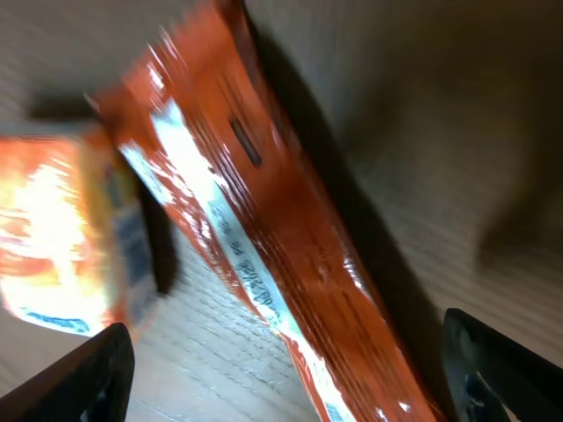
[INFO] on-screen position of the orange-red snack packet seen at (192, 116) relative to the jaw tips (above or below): above
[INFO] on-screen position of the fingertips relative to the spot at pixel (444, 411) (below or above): above
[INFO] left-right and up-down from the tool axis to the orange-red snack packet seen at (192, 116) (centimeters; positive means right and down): (-2.2, -5.2)
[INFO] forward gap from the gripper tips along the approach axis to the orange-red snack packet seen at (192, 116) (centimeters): 2.9
